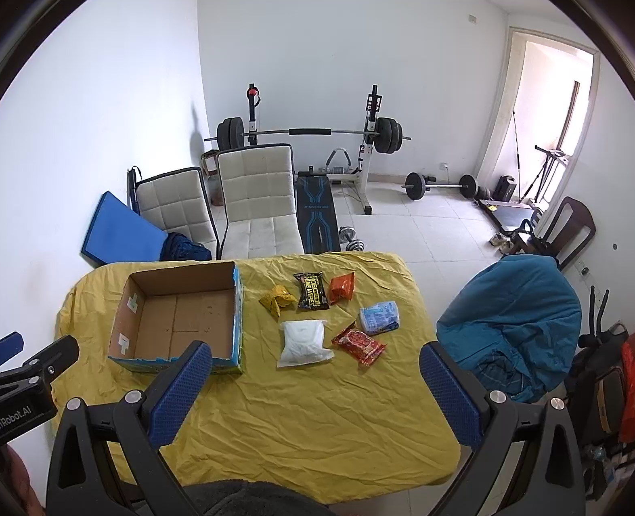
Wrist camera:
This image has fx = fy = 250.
the point at (x=384, y=199)/the point at (x=470, y=262) closer to camera ... the point at (x=470, y=262)
depth to the point at (x=277, y=198) ... 4.6 feet
the point at (x=446, y=133) vs the point at (x=193, y=258) closest ... the point at (x=193, y=258)
the point at (x=193, y=258) / the point at (x=384, y=199) distance ... 6.4 feet
